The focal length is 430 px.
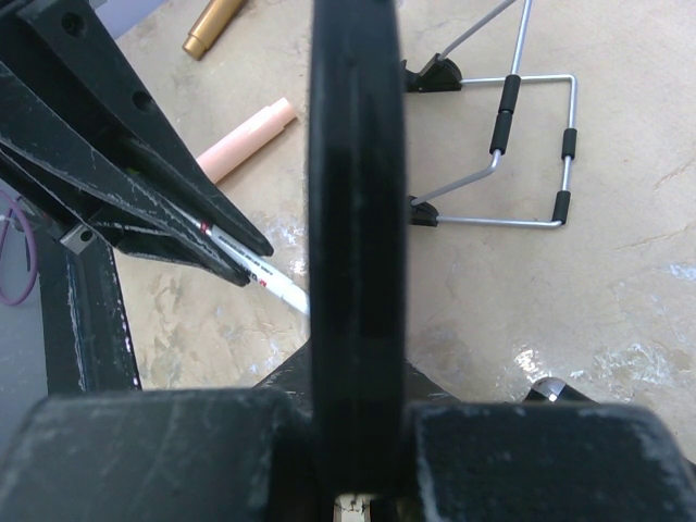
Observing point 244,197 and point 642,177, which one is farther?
point 244,197

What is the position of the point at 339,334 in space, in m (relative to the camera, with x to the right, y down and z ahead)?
(-0.002, 0.008, 0.051)

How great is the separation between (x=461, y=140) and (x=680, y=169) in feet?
0.568

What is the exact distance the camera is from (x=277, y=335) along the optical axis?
398mm

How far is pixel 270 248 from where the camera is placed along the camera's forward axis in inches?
7.49

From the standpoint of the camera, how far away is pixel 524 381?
0.309 metres

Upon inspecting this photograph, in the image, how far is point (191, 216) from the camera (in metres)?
0.177

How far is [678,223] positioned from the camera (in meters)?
0.309

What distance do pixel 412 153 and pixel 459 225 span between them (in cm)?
9.3

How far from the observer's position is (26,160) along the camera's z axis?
167mm

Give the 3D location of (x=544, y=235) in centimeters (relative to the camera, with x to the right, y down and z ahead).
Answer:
(15.0, -2.6, 34.1)

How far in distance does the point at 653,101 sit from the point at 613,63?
52 millimetres

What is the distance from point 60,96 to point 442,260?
0.282 m

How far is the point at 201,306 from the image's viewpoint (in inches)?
17.47

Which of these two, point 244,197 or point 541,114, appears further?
point 244,197

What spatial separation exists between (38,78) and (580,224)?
0.344 metres

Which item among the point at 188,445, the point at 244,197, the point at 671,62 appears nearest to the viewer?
the point at 188,445

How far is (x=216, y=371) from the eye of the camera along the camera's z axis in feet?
1.339

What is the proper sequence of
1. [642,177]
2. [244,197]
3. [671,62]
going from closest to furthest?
[642,177], [671,62], [244,197]

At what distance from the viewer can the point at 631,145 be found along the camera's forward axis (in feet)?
1.120

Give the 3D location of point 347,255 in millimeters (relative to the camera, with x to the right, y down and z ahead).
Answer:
(-1, -1, 50)

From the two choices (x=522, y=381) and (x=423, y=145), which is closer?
(x=522, y=381)
